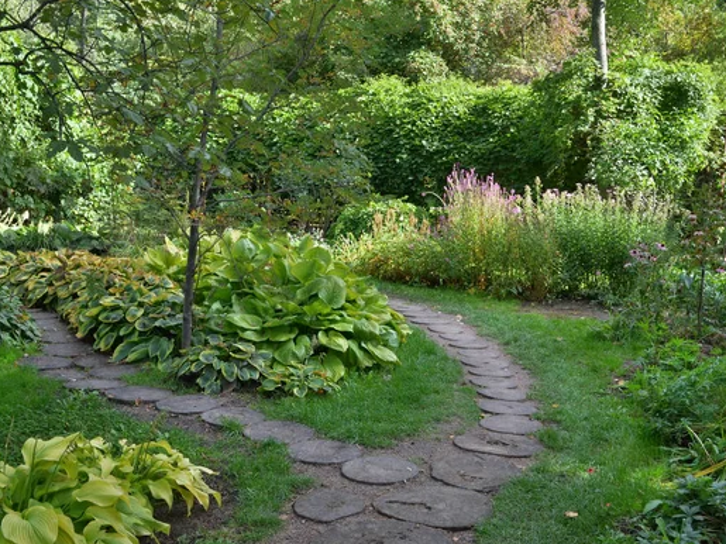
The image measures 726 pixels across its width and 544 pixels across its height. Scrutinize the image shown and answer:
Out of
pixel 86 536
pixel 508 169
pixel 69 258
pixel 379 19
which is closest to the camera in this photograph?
pixel 86 536

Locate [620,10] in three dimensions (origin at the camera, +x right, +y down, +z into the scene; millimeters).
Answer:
(3944, -3997, 11212)

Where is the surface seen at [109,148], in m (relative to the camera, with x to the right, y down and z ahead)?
(-0.79, -0.39, 2.30)

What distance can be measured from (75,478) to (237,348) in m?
2.22

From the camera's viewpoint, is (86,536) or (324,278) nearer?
(86,536)

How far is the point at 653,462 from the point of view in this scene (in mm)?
3335

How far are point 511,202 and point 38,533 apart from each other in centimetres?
719

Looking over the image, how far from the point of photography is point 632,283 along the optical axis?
7.39m

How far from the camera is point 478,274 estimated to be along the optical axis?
8169 mm

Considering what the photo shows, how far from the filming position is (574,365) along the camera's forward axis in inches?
207

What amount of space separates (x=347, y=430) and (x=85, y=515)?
1.65 meters

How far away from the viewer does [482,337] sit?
623 centimetres

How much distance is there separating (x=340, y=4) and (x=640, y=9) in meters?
9.00

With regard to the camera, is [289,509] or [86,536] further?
[289,509]

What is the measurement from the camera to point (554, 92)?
10.6 meters

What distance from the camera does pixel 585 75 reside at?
10281mm

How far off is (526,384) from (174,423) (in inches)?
91.7

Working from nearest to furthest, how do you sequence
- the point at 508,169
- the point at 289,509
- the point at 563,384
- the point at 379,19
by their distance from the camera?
the point at 289,509 → the point at 379,19 → the point at 563,384 → the point at 508,169

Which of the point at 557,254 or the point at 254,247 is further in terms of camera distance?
the point at 557,254

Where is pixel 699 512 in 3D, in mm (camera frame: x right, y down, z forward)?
(1228, 876, 2668)

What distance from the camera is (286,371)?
4.54 m

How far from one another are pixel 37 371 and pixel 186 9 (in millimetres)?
2841

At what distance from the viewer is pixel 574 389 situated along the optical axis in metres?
4.67
